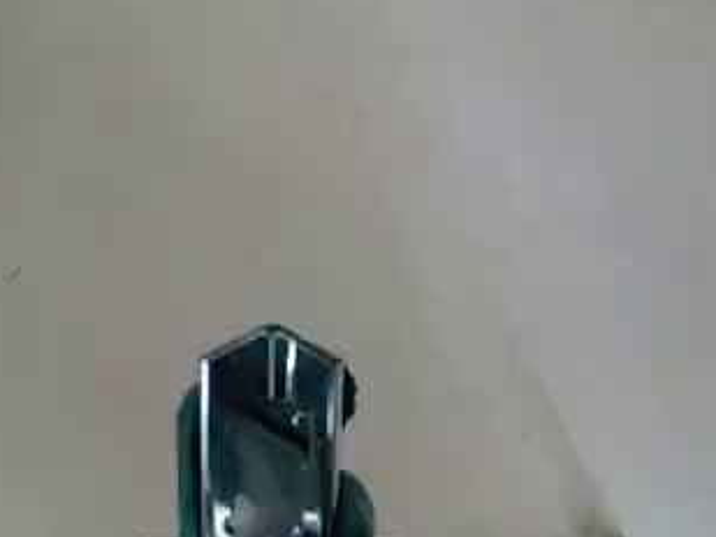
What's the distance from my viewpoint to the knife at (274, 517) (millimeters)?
134
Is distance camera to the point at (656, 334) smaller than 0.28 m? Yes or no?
No.
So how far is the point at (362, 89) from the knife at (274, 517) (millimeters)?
352
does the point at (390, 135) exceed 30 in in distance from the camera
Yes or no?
No.
